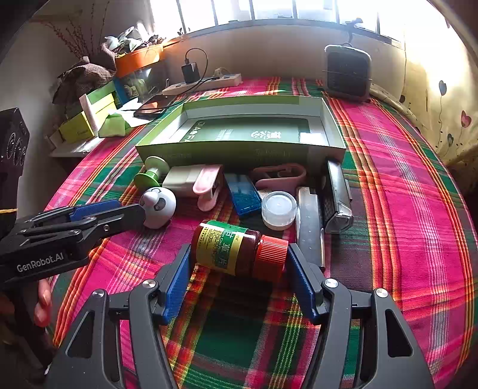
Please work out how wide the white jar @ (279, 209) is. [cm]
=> Roughly 3 centimetres.
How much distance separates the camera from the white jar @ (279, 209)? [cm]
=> Roughly 13 centimetres.
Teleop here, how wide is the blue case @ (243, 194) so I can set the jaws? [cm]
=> Roughly 2 centimetres.
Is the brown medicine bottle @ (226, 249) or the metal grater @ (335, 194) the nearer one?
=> The brown medicine bottle.
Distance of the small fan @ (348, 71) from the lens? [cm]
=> Roughly 27 centimetres.
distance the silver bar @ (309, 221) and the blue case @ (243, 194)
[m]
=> Roughly 0.06 metres.
